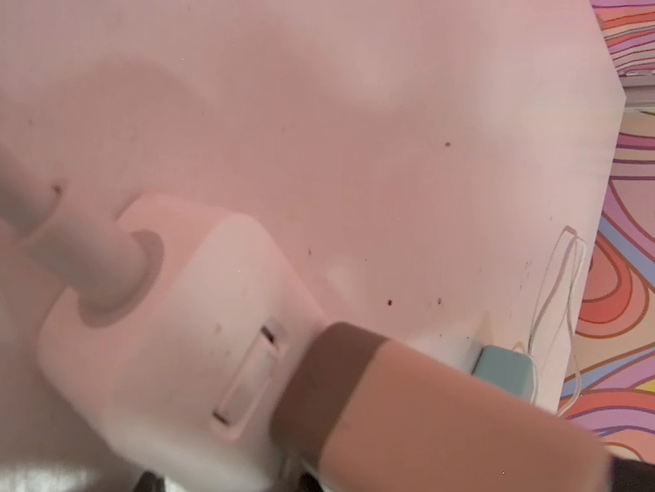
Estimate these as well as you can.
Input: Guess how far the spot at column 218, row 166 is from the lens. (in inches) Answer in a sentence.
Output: The camera is 3.7 in from the spot at column 218, row 166.
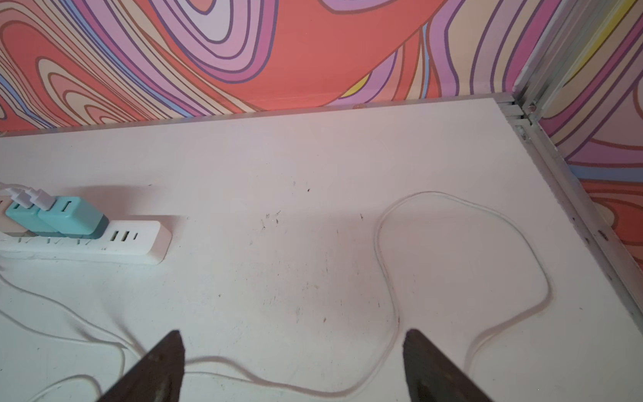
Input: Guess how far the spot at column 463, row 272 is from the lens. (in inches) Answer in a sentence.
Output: The camera is 10.3 in from the spot at column 463, row 272.
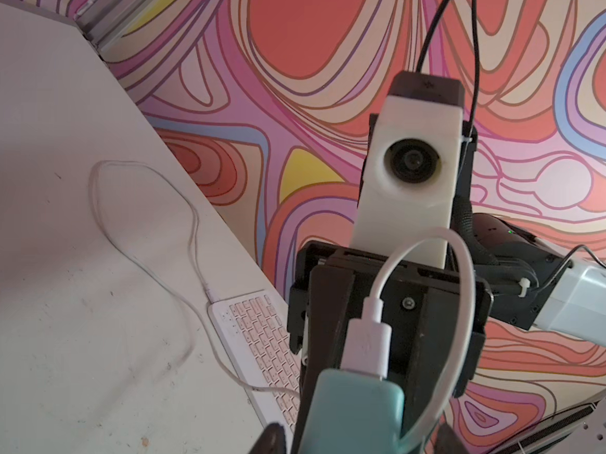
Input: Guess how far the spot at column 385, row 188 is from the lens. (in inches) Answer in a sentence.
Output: The camera is 6.1 in from the spot at column 385, row 188.
